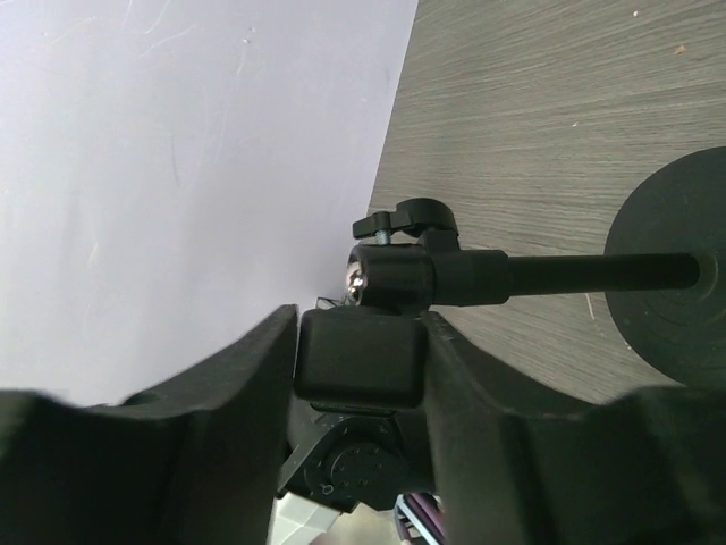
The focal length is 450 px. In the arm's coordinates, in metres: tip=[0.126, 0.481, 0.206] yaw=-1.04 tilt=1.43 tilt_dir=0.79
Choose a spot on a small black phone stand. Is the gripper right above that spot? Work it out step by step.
Small black phone stand: pixel (546, 275)
Going straight down, the gripper lands at: (663, 374)
Offset right in the picture ≈ 0.020 m (as if seen from straight overhead; perspective puts the point's pixel left of the landing spot)
Offset up in the picture ≈ 0.026 m
Picture right, in the arm's axes = (cos(yaw), sin(yaw)) = (cos(-1.04), sin(-1.04)) = (0.506, -0.862)
Picture up, in the arm's axes = (-sin(yaw), cos(yaw)) = (0.862, 0.506)
Move = offset right · picture right + offset up · picture up = 0.020 · (0.506, -0.862) + 0.026 · (0.862, 0.506) = (0.033, -0.004) m
New position = tip + move = (0.126, 0.481) + (0.033, -0.004) = (0.159, 0.477) m
Length of the move = √(0.033² + (-0.004)²) = 0.033 m
Lined up (within 0.02 m)? 0.033 ≥ 0.02, so no
